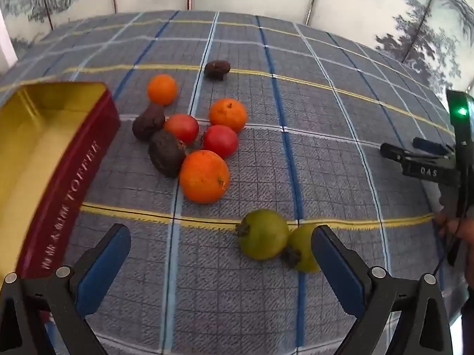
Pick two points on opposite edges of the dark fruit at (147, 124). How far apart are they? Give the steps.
Actual size ≈ 4.2 cm
Edge pixels: (135, 137), (163, 108)
Size in pixels = sqrt((163 - 135)^2 + (137 - 108)^2) = 40 px
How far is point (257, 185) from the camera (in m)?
0.195
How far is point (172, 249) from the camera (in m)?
0.161
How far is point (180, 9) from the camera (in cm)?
73.4
